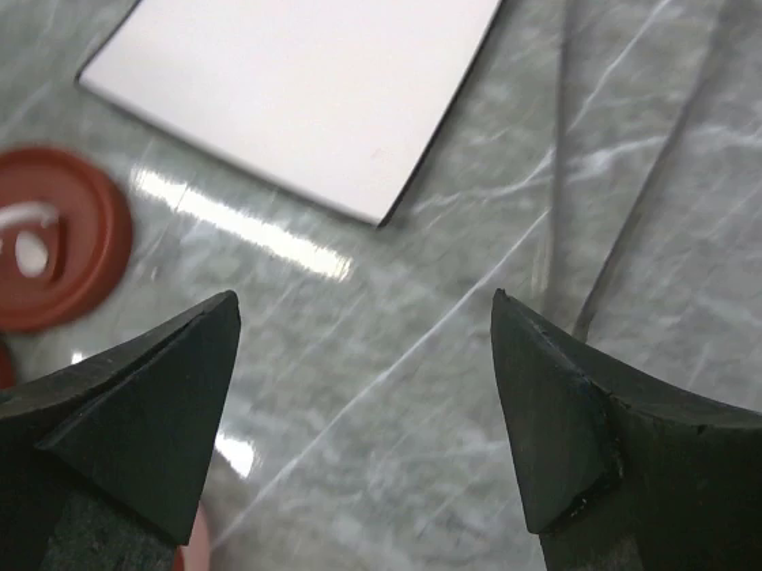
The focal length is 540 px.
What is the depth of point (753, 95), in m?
0.34
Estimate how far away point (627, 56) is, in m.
0.34
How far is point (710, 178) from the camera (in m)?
0.33
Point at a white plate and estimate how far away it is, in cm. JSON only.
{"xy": [305, 48], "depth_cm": 33.7}
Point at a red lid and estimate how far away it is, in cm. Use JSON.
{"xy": [33, 231], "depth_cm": 31.1}
